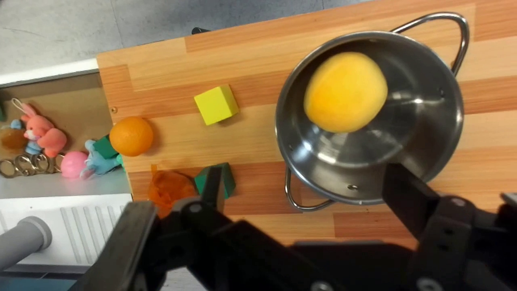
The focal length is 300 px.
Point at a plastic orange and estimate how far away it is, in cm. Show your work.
Position in the image: (131, 136)
Opposite edges: (124, 119), (138, 155)
Size in the image = √((138 - 124)² + (155 - 119)²) = 39 px
Physical size ≈ 3.9 cm
Distance from the camera = focal length · physical size / size in the image = 300 · 3.9 / 39 = 30.0 cm
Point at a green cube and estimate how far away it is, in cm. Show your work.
Position in the image: (103, 146)
Opposite edges: (100, 139), (110, 158)
Size in the image = √((110 - 100)² + (158 - 139)²) = 21 px
Physical size ≈ 3.0 cm
Distance from the camera = focal length · physical size / size in the image = 300 · 3.0 / 21 = 42.9 cm
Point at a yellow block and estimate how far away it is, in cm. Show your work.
Position in the image: (216, 103)
Opposite edges: (200, 112), (233, 97)
Size in the image = √((233 - 200)² + (112 - 97)²) = 36 px
Physical size ≈ 3.4 cm
Distance from the camera = focal length · physical size / size in the image = 300 · 3.4 / 36 = 28.3 cm
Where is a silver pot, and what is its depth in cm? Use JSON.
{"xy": [338, 162], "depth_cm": 27.7}
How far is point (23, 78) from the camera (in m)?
0.36
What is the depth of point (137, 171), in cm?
34.1
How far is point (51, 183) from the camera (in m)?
0.44
